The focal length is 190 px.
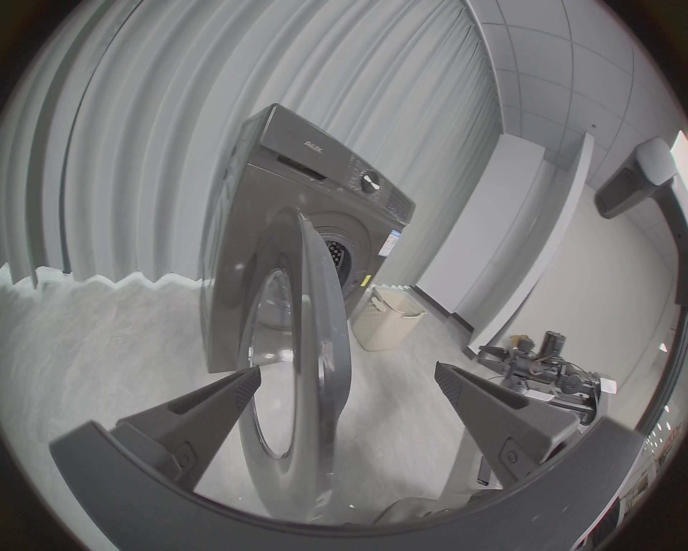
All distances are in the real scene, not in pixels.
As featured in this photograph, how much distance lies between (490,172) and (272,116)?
122.16 inches

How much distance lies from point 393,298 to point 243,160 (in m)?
1.24

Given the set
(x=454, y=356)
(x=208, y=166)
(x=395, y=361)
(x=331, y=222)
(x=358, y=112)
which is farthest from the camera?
(x=454, y=356)

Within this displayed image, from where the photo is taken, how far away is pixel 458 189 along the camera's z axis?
6.369ft

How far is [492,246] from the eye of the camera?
6.961ft

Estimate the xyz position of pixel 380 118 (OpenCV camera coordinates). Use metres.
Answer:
(0.229, -0.964, 0.921)

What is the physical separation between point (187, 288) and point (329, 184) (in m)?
0.94

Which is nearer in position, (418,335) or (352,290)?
(352,290)

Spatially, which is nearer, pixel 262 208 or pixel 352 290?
pixel 262 208

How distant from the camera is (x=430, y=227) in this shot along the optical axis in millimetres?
2061

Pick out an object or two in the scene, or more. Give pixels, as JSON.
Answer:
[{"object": "door", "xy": [305, 338]}]

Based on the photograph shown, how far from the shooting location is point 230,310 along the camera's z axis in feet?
1.50

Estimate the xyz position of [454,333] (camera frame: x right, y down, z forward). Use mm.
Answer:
(1414, 743, 2089)

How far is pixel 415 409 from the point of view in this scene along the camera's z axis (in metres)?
0.85

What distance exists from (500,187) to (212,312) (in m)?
3.27

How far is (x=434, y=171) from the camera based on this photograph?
1485 millimetres

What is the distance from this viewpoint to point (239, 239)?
1.220ft

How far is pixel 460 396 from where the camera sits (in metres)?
0.07
